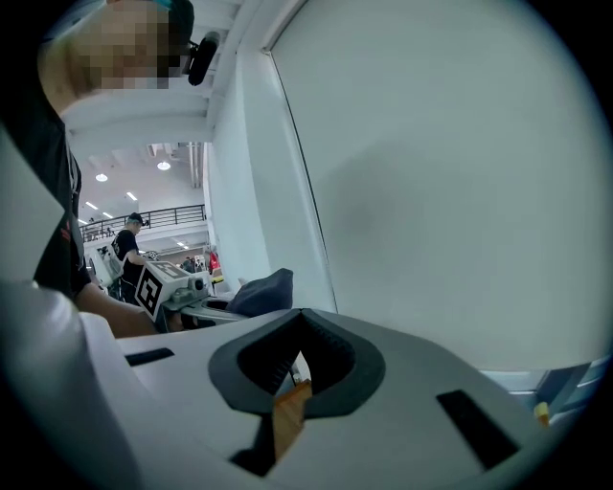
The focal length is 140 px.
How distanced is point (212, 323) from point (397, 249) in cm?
41.6

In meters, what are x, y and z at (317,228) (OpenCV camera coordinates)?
(0.052, -0.044, 0.574)

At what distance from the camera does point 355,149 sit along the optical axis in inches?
15.08

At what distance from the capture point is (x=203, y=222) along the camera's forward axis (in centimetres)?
590.9

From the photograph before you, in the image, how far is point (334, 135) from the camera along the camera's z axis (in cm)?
43.0

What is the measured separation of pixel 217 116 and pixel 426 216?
2.048m

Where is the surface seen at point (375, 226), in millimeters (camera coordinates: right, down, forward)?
(201, -37, 382)

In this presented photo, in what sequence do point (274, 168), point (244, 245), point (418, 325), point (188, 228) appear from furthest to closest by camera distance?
point (188, 228), point (244, 245), point (274, 168), point (418, 325)

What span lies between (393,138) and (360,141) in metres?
0.100

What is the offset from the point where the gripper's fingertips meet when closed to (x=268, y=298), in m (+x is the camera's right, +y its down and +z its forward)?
(-0.042, 0.028, 0.081)

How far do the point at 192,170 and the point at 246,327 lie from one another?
23.396 feet

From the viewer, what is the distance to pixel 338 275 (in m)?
0.522

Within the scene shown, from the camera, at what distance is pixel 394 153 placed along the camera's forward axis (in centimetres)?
30.1

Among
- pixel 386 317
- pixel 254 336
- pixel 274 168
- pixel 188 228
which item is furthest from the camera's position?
pixel 188 228

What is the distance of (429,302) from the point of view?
0.278m

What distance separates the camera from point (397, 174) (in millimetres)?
309

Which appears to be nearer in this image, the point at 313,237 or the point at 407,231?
the point at 407,231

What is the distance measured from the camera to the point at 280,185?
0.522 m

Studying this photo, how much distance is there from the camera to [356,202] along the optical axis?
41.8 centimetres

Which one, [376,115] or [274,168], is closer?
[376,115]

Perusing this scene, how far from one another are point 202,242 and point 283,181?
701.4 centimetres

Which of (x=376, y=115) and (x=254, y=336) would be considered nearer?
(x=254, y=336)

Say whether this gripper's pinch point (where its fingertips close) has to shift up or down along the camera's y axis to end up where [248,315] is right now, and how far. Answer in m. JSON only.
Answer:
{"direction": "down", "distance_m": 0.052}

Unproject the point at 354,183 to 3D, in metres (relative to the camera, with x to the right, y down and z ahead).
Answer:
(0.154, -0.171, 0.412)

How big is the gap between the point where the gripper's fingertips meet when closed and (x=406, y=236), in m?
0.341

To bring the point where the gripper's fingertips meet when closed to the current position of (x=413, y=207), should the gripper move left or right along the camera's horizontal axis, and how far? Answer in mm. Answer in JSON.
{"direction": "right", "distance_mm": 267}

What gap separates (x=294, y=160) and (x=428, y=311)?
70.5cm
